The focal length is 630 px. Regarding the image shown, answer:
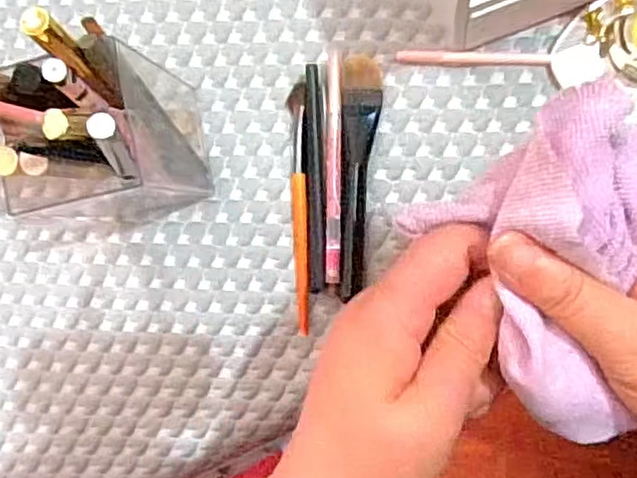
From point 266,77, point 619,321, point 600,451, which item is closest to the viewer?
point 619,321

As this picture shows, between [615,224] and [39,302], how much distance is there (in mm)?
351

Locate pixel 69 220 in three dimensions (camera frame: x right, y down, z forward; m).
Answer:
(-0.164, -0.012, 0.413)

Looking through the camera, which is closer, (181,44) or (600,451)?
(600,451)

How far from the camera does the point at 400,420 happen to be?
22.2 centimetres

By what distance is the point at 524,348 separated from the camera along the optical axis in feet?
0.735

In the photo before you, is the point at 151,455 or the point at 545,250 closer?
the point at 545,250

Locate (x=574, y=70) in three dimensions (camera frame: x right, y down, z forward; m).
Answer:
(0.148, -0.097, 0.361)

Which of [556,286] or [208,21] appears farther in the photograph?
[208,21]

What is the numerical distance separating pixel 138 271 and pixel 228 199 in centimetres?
7.5

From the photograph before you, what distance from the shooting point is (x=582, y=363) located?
22.4 centimetres

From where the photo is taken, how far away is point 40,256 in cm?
41.3

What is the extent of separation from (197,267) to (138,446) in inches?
5.00

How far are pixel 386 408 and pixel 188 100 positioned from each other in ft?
0.836

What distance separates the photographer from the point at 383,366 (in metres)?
0.226

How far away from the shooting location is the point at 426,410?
223mm

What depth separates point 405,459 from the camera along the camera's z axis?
222 millimetres

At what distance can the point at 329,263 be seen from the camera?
1.214 ft

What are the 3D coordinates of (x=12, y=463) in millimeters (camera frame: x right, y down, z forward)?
(-205, 150, 420)

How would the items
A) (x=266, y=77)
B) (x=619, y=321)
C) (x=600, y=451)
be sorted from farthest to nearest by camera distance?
1. (x=266, y=77)
2. (x=600, y=451)
3. (x=619, y=321)

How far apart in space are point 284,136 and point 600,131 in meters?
0.222

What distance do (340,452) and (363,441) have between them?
10 mm

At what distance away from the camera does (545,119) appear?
0.200 m
